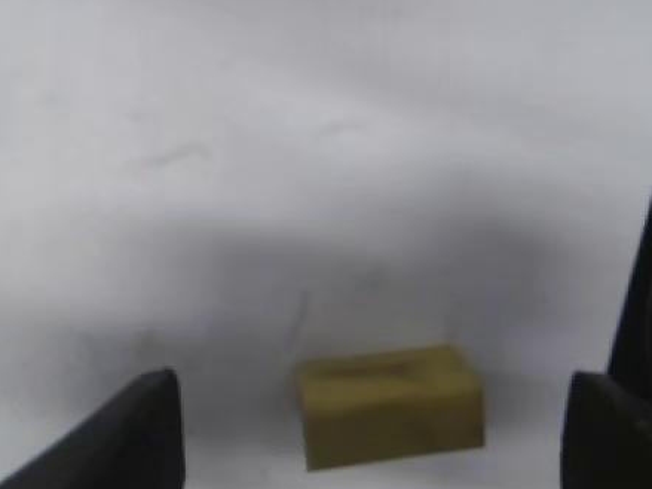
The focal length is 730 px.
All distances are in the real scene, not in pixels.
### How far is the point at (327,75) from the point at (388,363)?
5.6 centimetres

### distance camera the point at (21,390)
14.0 centimetres

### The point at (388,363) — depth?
14.1 centimetres

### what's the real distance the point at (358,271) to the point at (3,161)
6.6 centimetres

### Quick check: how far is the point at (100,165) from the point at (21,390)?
4.5 centimetres

